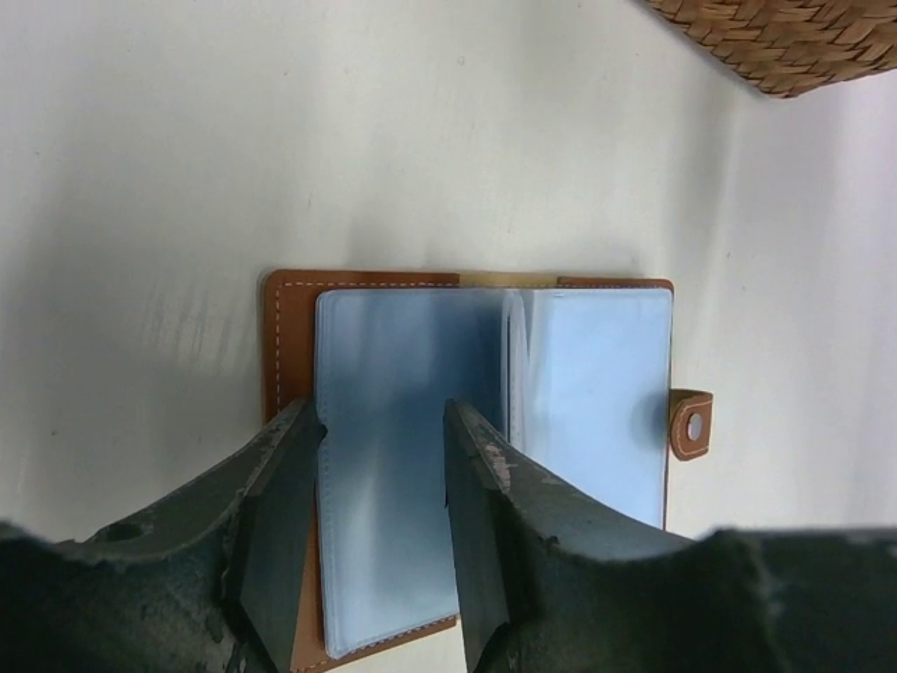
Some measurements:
fingertip-to-card holder at pixel (594,379) lateral offset (mm):
right by 69
end effector to the card holder at pixel (594,379) axial (mm):
31
